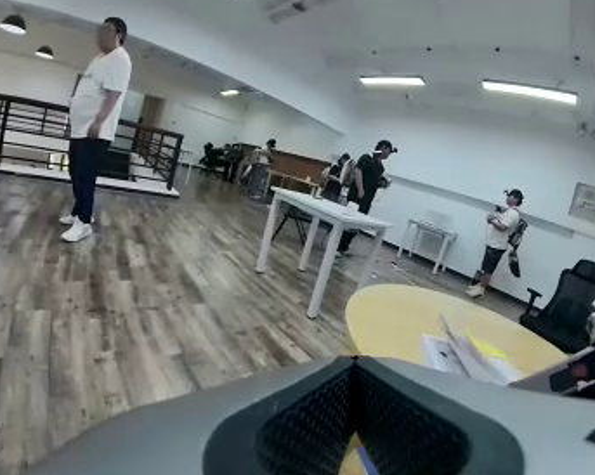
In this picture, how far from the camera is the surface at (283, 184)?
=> Roughly 726.7 centimetres from the viewpoint.
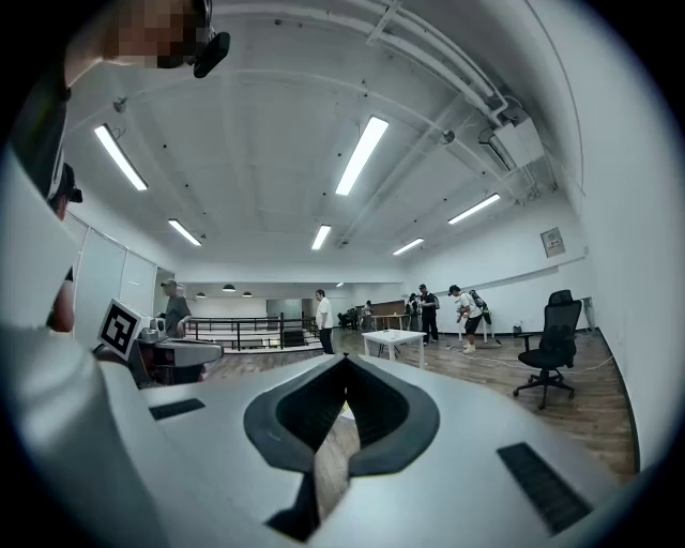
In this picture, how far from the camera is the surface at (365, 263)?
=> Roughly 584.3 centimetres from the viewpoint.
